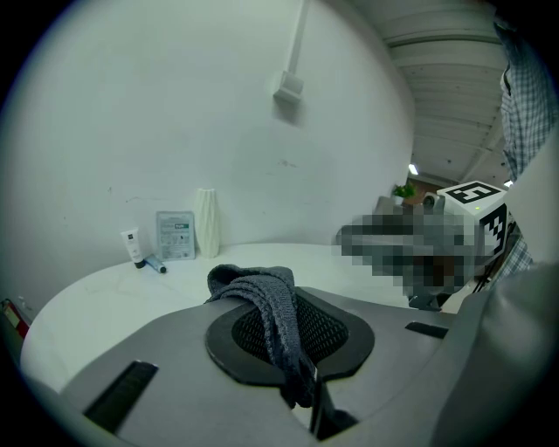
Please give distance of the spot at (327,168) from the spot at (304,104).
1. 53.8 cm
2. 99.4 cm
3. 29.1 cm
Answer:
3
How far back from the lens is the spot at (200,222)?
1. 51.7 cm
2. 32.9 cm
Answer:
2
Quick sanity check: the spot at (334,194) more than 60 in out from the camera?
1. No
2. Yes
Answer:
1
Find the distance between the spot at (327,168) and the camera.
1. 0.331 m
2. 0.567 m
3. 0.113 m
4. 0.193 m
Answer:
2
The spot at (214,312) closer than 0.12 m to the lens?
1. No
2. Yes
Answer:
2
